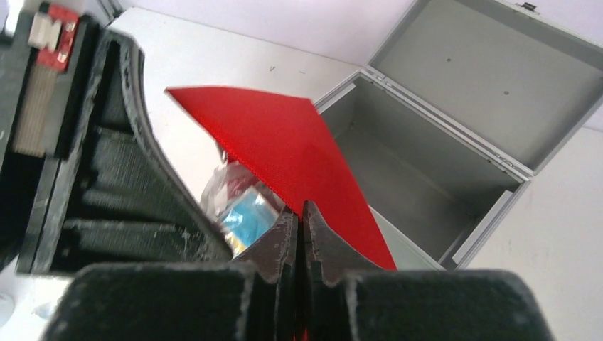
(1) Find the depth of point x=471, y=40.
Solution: 417 mm
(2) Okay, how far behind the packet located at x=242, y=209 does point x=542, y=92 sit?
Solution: 213 mm
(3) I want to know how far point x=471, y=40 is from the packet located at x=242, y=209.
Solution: 415 mm
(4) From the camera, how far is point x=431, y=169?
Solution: 448 mm
